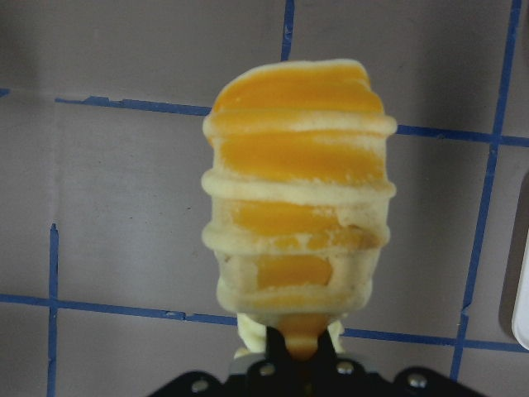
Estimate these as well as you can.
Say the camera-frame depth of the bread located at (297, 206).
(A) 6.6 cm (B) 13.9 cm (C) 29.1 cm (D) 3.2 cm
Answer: B
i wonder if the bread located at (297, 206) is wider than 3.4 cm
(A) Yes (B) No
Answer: A
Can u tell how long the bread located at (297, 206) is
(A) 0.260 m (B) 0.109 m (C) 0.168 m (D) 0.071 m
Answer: B
